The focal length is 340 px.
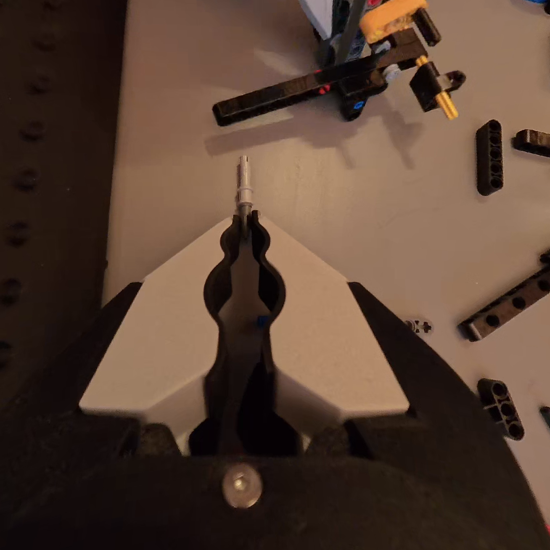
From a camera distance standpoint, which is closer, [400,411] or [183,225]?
[400,411]

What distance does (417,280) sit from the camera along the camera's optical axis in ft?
0.542

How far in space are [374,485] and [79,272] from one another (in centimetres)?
12.0

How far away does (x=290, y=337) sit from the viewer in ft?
0.262

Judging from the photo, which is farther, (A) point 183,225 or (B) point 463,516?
(A) point 183,225

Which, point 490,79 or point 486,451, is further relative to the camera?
point 490,79

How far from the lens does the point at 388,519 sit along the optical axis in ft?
0.165

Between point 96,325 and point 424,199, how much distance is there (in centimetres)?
15.8

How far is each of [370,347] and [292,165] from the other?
11.1cm

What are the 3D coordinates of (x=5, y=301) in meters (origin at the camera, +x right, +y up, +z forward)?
(-0.096, -0.009, 0.114)

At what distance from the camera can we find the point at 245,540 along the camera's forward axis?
0.047 m

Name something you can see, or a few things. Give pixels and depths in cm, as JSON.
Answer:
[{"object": "grey pin", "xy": [244, 181], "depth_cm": 15.1}]

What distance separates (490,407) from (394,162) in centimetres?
11.7

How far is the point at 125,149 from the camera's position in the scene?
15.1cm

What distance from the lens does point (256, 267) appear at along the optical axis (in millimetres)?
153

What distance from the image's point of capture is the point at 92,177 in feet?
0.439

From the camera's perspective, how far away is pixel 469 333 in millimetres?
159

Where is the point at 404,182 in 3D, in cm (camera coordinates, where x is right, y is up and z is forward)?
(6.4, 4.8, 17.3)
